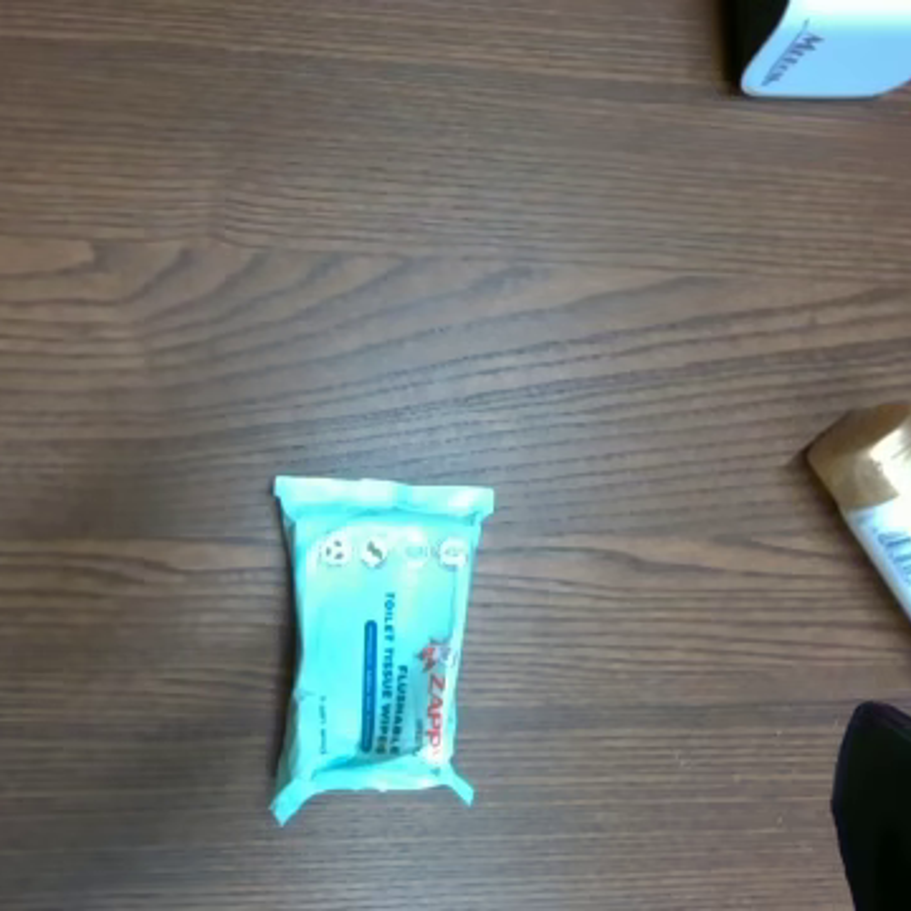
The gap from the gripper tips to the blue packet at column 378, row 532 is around 22.4 cm.
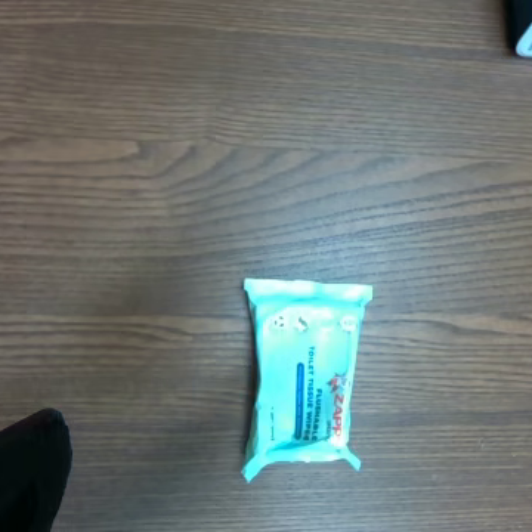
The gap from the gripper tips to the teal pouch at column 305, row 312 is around 23.0 cm.
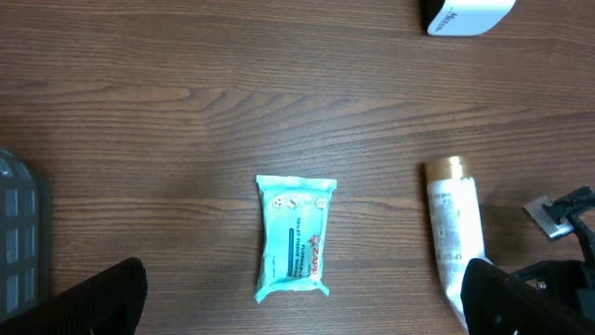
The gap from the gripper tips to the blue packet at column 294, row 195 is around 22.4 cm.
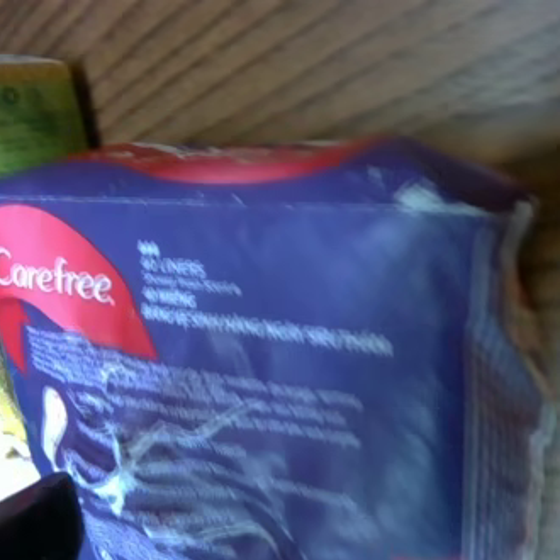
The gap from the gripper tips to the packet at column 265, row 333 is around 3.2 cm.
